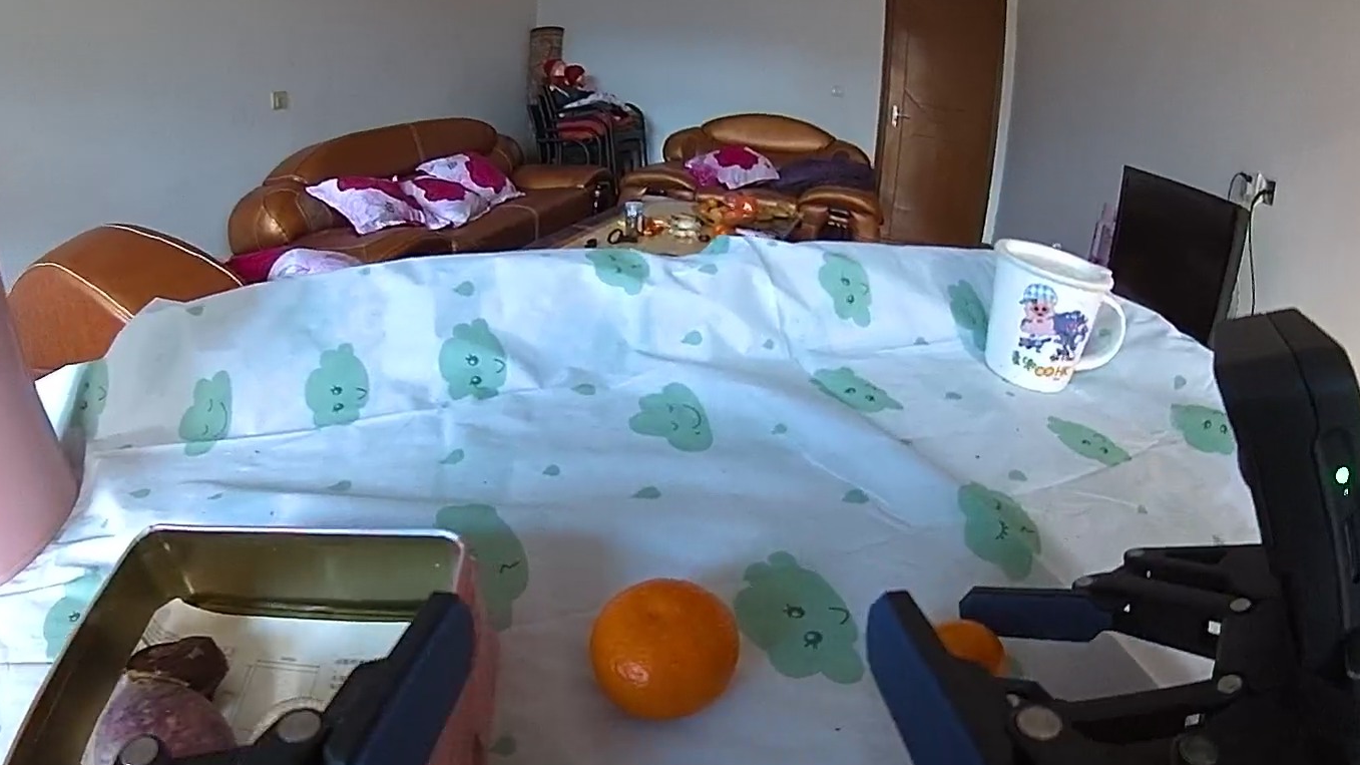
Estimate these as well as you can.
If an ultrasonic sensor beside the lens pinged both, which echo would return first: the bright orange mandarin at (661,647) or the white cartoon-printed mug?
The bright orange mandarin.
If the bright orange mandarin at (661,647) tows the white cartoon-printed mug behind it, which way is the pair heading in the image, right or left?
Left.
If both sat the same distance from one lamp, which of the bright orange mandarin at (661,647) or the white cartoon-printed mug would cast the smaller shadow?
The bright orange mandarin.
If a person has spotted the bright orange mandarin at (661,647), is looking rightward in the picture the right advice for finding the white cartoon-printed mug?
Yes.
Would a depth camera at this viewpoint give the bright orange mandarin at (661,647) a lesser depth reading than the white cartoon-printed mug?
Yes.
